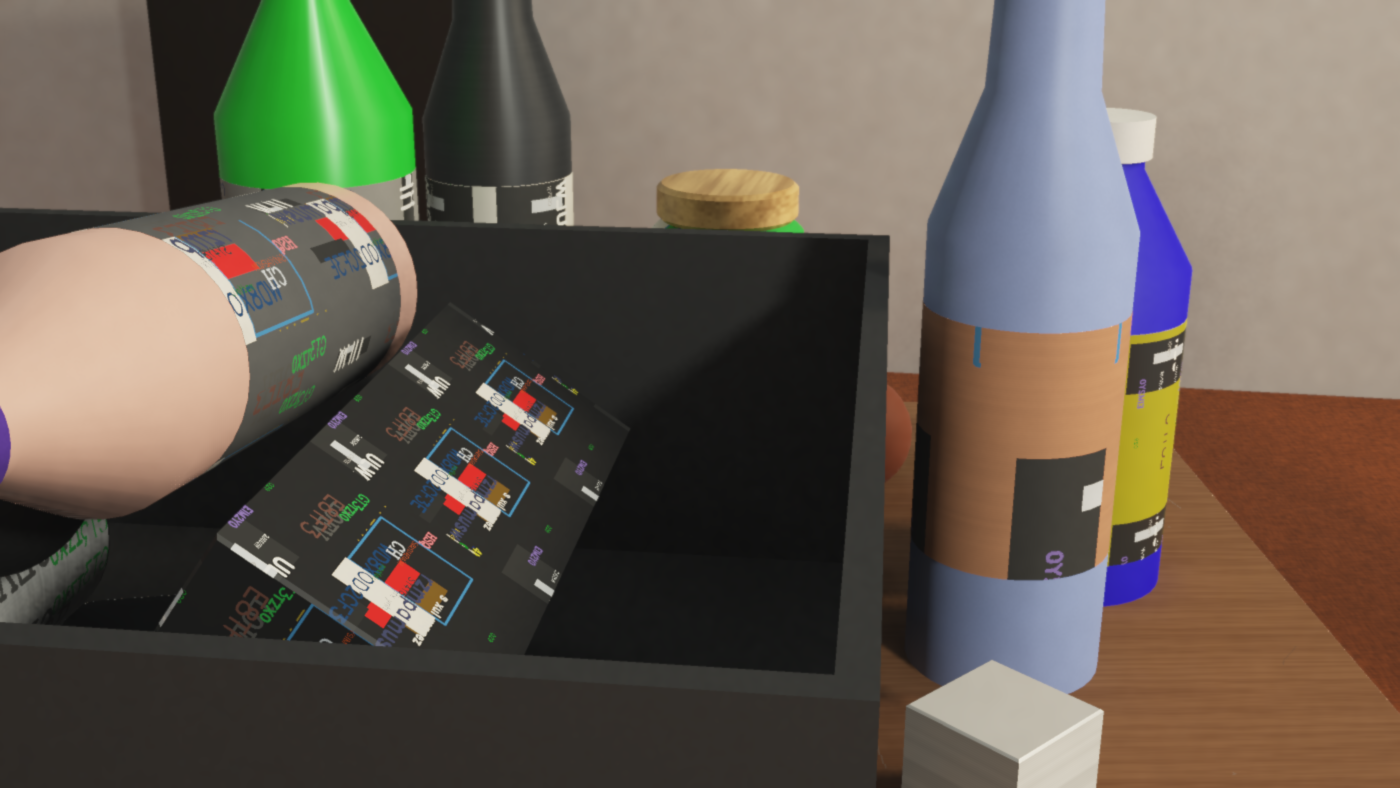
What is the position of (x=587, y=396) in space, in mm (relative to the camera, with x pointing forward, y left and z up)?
(533, 39, -1)

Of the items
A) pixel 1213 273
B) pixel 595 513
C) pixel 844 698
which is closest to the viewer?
pixel 844 698

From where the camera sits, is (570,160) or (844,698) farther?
(570,160)

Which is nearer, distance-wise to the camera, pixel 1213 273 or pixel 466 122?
pixel 466 122

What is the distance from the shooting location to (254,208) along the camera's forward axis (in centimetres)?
40.5

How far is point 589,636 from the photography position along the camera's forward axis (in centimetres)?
49.0

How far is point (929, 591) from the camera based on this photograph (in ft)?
1.520

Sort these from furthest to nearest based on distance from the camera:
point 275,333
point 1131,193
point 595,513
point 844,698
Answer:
point 595,513, point 1131,193, point 275,333, point 844,698

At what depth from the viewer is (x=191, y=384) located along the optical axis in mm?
330

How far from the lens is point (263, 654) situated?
24.0 cm

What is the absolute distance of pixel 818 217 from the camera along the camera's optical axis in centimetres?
343.9

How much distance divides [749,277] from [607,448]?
0.099m

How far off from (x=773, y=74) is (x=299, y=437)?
9.533 feet

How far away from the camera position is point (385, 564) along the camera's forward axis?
32.7 centimetres

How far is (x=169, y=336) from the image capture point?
326 millimetres

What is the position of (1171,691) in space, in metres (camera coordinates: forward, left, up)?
(0.465, -0.143, -0.090)

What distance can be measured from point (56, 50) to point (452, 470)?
11.906ft

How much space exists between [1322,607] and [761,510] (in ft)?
7.014

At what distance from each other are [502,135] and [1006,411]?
0.845 feet

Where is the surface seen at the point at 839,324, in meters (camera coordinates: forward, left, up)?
(0.513, -0.047, 0.023)

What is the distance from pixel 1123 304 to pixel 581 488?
0.159m

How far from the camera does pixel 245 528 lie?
30.7cm

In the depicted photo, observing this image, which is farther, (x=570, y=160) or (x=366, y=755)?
(x=570, y=160)
